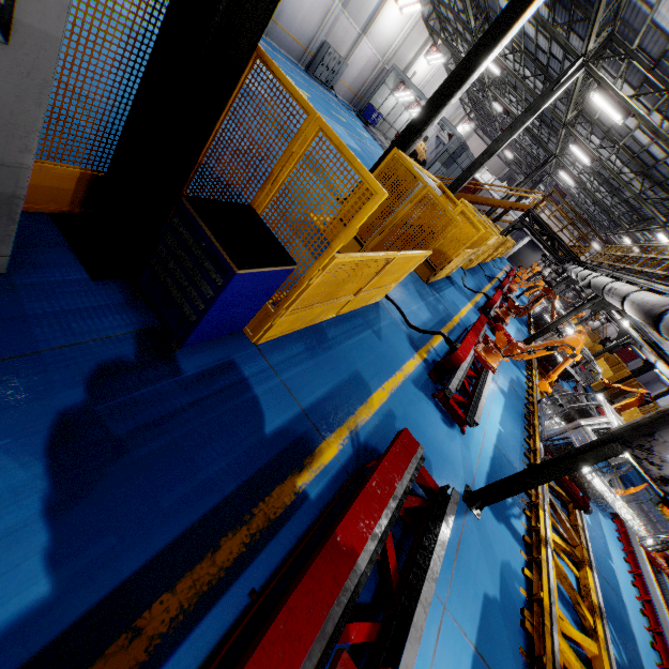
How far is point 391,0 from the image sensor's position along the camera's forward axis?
2349cm

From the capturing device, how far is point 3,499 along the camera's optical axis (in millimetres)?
1980

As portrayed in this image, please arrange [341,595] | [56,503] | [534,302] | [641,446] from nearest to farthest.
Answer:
[56,503] < [341,595] < [641,446] < [534,302]

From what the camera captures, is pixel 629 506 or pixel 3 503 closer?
pixel 3 503

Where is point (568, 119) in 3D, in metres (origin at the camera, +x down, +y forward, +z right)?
(-11.58, 18.24, 12.62)

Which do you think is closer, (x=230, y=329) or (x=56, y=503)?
(x=56, y=503)

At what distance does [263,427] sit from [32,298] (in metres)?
2.21

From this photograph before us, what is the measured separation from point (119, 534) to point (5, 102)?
259 cm

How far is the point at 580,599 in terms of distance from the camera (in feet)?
16.9

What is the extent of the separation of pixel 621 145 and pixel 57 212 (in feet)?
81.5

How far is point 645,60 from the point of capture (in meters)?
11.7

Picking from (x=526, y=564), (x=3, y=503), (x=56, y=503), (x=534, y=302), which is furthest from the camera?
(x=534, y=302)

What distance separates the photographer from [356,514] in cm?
278

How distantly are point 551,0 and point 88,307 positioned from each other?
18.6 meters

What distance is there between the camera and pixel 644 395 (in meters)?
12.4

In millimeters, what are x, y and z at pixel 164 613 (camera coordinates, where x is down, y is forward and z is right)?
(1723, 2136, -1049)

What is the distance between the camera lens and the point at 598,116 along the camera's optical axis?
1780 cm

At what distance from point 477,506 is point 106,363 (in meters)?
5.05

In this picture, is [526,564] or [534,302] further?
[534,302]

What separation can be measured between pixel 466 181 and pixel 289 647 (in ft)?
55.3

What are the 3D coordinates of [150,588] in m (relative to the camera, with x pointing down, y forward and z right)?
(1.59, 2.16, -1.15)

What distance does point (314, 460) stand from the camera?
11.9 feet

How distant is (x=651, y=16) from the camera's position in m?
10.0
